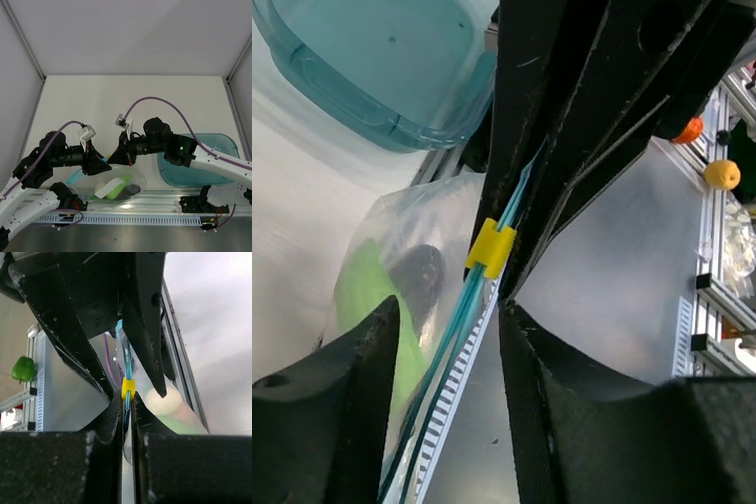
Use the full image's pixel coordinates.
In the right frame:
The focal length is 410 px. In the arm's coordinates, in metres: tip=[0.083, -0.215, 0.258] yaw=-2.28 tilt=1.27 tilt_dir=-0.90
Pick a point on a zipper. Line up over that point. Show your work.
Zipper: at (465, 310)
Going straight down, the gripper lands at: (448, 304)
Error right in the picture ≈ -0.010 m (measured in the arm's xy plane; from this camera angle, the point appears right of the landing spot)
Error up in the picture ≈ -0.008 m
Picture right, in the arm's axes = (cos(yaw), sin(yaw)) = (cos(-2.28), sin(-2.28)) = (-0.651, -0.759)
Picture up, in the arm's axes = (-sin(yaw), cos(yaw)) = (0.759, -0.651)
Move = error right * picture right + error up * picture up = -0.010 * (-0.651, -0.759) + (-0.008) * (0.759, -0.651) = (0.000, 0.013) m
Target = tip + move = (0.083, -0.215) + (0.000, 0.013) = (0.083, -0.202) m
Length of the move = sqrt(0.000^2 + 0.013^2) = 0.013 m
Already lined up (within 0.02 m)? 0.013 < 0.02, so yes
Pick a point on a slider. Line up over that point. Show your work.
Slider: at (490, 247)
Going straight down, the gripper lands at: (448, 304)
Error right in the picture ≈ -0.009 m (measured in the arm's xy plane; from this camera angle, the point appears right of the landing spot)
Error up in the picture ≈ 0.008 m
Picture right, in the arm's axes = (cos(yaw), sin(yaw)) = (cos(-2.28), sin(-2.28)) = (-0.651, -0.759)
Picture up, in the arm's axes = (-sin(yaw), cos(yaw)) = (0.759, -0.651)
Move = error right * picture right + error up * picture up = -0.009 * (-0.651, -0.759) + 0.008 * (0.759, -0.651) = (0.012, 0.002) m
Target = tip + move = (0.083, -0.215) + (0.012, 0.002) = (0.095, -0.213) m
Length of the move = sqrt(0.012^2 + 0.002^2) = 0.012 m
Already lined up (within 0.02 m)? 0.012 < 0.02, so yes
